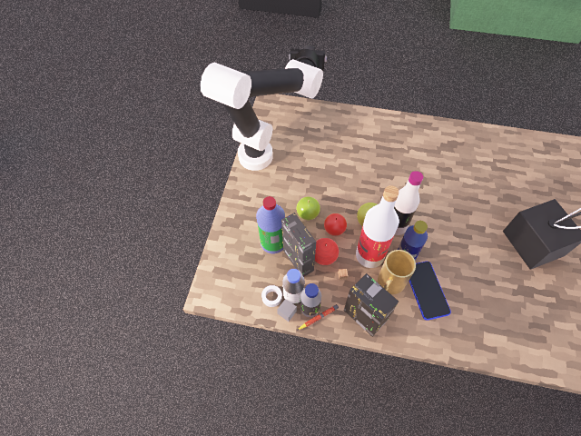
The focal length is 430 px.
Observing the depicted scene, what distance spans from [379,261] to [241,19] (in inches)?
82.13

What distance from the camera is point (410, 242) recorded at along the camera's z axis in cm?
104.6

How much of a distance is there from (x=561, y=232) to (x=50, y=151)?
2.165 m

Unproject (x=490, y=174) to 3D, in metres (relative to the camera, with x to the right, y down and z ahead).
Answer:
(0.590, -0.127, 1.269)

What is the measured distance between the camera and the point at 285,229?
1020 millimetres

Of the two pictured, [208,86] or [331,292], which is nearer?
[208,86]

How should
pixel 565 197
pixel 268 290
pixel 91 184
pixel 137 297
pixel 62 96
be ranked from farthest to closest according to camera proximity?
pixel 62 96 > pixel 91 184 > pixel 137 297 > pixel 565 197 > pixel 268 290

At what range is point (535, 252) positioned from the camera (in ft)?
3.527

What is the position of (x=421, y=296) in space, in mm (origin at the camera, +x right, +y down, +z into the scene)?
(327, 196, 1075)

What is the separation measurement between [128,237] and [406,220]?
49.91 inches

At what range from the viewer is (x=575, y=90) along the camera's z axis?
90.06 inches

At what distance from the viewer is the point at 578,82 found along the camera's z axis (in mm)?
2318

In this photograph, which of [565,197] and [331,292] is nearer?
[331,292]

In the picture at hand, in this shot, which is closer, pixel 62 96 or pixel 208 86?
pixel 208 86

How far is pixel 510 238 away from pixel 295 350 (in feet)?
2.832

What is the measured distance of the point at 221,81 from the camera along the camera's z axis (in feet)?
3.092

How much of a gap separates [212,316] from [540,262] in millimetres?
831

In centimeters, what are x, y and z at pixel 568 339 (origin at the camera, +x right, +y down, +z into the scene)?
(66.2, 28.9, 102.6)

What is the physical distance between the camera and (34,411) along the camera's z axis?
1529mm

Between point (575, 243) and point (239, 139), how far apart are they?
0.895m

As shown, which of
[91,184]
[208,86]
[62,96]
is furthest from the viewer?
[62,96]

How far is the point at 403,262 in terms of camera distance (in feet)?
3.499

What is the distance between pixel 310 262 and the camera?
1059 mm
